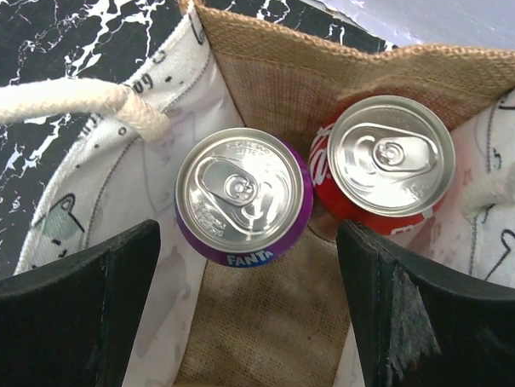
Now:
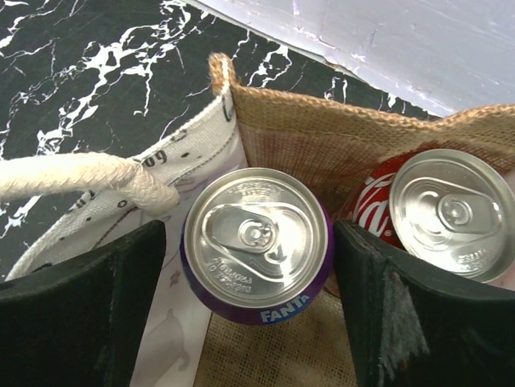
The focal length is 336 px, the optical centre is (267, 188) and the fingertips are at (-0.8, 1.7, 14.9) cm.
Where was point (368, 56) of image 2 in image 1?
[366, 2]
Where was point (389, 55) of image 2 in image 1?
[387, 1]
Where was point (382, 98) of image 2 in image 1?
[379, 46]
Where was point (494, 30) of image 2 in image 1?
out of view
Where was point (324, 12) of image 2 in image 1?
out of view
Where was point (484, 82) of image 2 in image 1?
[480, 28]
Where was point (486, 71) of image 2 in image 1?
[482, 16]
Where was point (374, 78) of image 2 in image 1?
[373, 26]
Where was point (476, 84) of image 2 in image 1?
[472, 31]
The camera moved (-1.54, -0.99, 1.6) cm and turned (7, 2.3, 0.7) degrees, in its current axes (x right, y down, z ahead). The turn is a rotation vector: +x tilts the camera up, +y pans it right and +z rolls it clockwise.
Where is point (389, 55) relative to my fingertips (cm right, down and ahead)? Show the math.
Same point in image 1: (387, 1)
Lens distortion: small
Without the rotation = (387, 1) rotated by (-7, -2.3, -0.7) degrees = (364, 52)
Shift in x = 364 − 389 = -25 px
Pixels from centre = 364 − 267 = 97 px
Depth = (focal length × move right − pixels from centre × move ahead) / shift = (336 × (-1.54) − 97 × 1.6) / (-25) = (-517.44 − 155.2) / (-25) = -672.64 / (-25) = 26.9 cm
Right of the camera = (x − centre x) × depth / focal length = (389 − 267) × 26.9 / 336 = 9.8 cm
Down from the camera = (y − centre y) × depth / focal length = (55 − 188) × 26.9 / 336 = -10.6 cm
From the fingertips = (right, down, depth) − fingertips = (9.8, -10.6, 26.9) − (-0.8, 1.7, 14.9) = (10.6, -12.3, 12.0) cm
Between the fingers? no
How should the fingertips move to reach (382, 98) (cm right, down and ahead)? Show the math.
Same point in image 1: (379, 46)
Lens distortion: small
Without the rotation = (379, 46) rotated by (-7, -2.3, -0.7) degrees = (358, 92)
Shift in x = 358 − 382 = -24 px
Pixels from centre = 358 − 267 = 91 px
Depth = (focal length × move right − pixels from centre × move ahead) / shift = (336 × (-1.54) − 91 × 1.6) / (-24) = (-517.44 − 145.6) / (-24) = -663.04 / (-24) = 27.6 cm
Right of the camera ≈ 9.6 cm
Down from the camera ≈ -7.4 cm
From the fingertips = (right, down, depth) − fingertips = (9.6, -7.4, 27.6) − (-0.8, 1.7, 14.9) = (10.4, -9.1, 12.7) cm
Between the fingers? no
